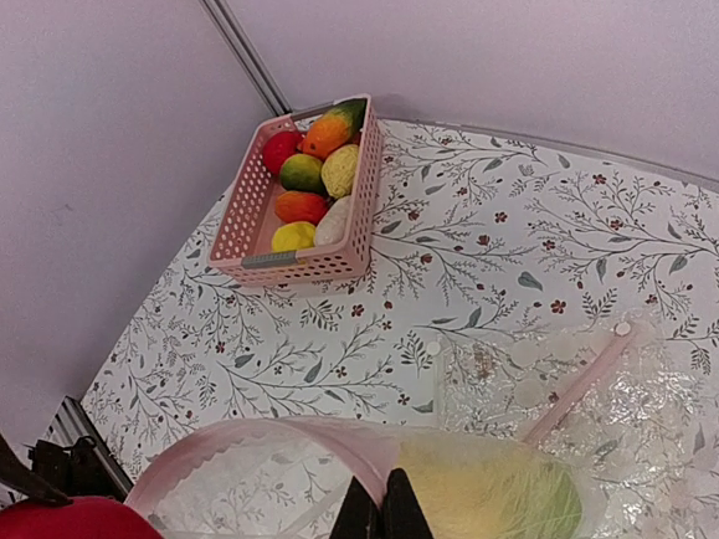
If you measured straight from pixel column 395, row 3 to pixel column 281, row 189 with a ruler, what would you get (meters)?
approximately 0.352m
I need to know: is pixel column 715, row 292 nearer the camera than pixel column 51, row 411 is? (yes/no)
yes
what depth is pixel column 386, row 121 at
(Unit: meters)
approximately 0.699m
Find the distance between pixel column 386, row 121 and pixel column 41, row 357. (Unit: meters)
approximately 0.745m
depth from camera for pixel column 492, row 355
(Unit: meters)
approximately 0.421m
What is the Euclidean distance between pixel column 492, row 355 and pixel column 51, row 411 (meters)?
approximately 0.774m
